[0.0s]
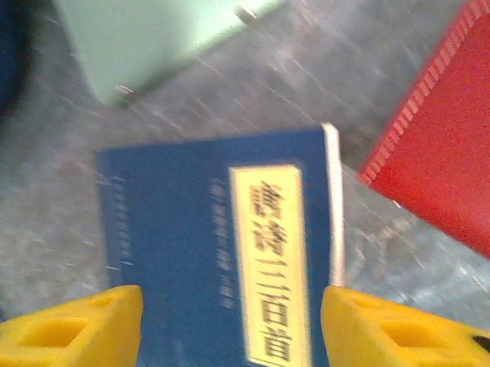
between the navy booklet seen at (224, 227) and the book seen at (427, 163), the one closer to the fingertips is the navy booklet.
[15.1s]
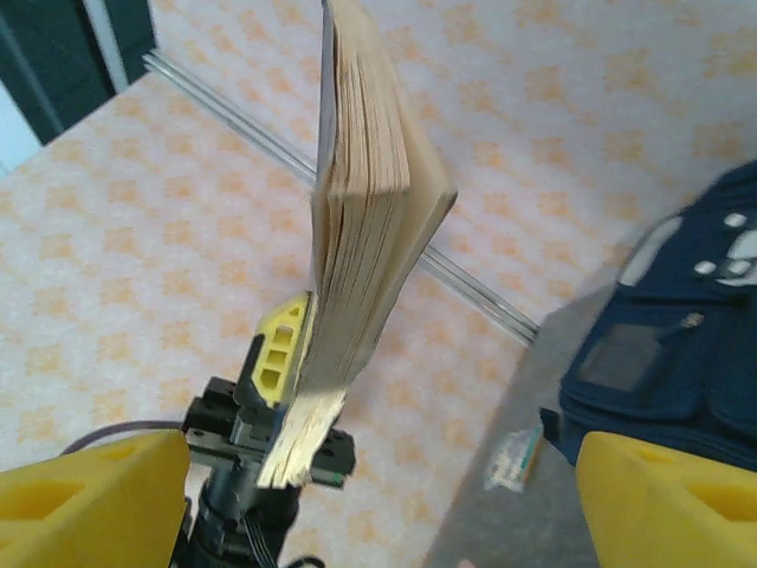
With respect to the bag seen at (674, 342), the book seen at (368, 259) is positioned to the left in the frame.
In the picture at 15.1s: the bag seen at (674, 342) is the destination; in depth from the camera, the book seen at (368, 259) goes farther
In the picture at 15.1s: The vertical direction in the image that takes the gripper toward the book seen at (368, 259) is up.
